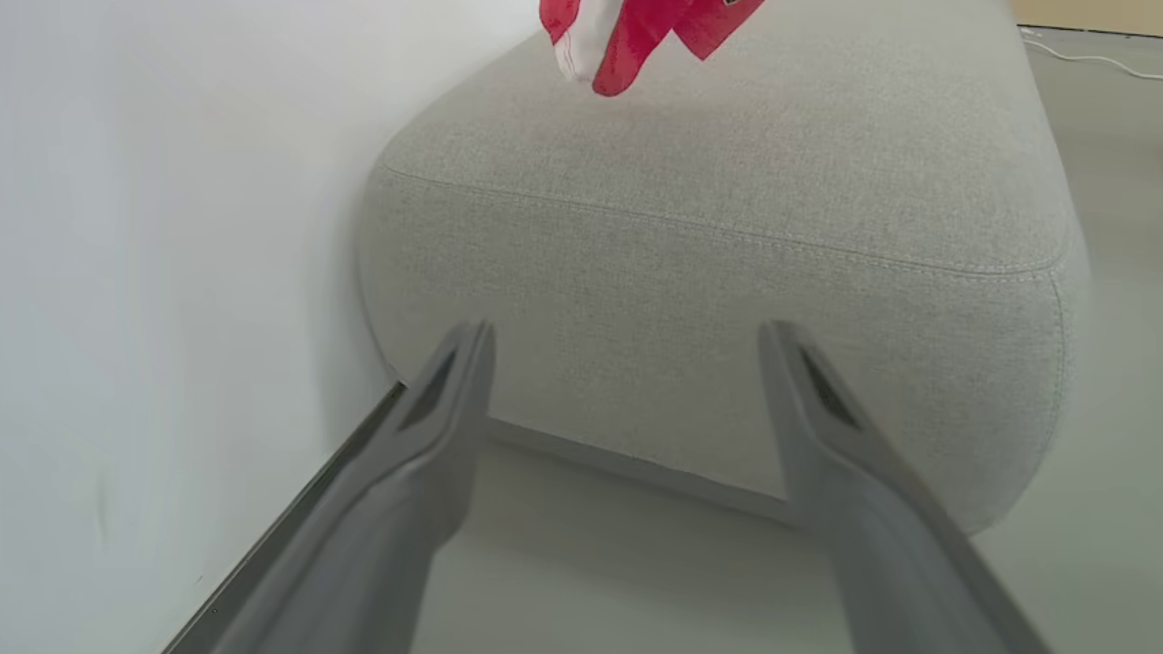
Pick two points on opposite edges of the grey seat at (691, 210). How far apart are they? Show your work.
Real span: about 52.3 cm
Opposite edges: (366, 185), (1084, 241)
Span in pixels = sqrt((1084 - 366)^2 + (241 - 185)^2) = 720 px
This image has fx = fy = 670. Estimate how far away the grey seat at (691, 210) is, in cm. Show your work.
Distance from the camera = focal length * real span / span in pixels = 670 * 52.3 / 720 = 48.7 cm
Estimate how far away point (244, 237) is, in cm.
49.4
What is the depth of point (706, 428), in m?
0.497
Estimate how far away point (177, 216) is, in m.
0.440
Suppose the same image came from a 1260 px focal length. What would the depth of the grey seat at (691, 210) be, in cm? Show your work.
Distance from the camera = focal length * real span / span in pixels = 1260 * 52.3 / 720 = 91.5 cm
